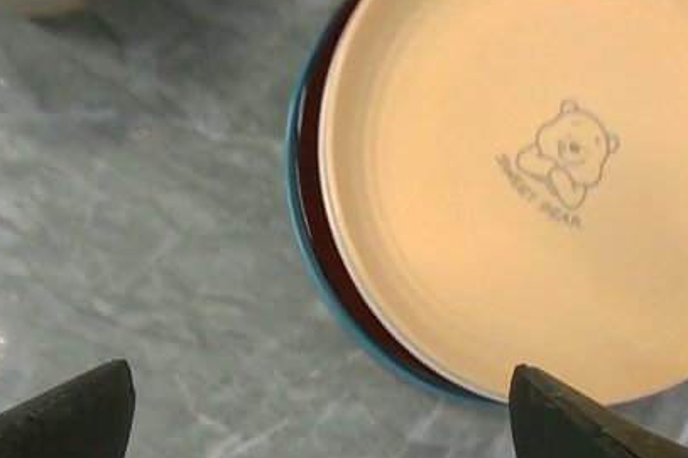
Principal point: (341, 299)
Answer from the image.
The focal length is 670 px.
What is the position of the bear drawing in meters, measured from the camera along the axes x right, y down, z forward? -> (0.095, -0.059, 0.280)
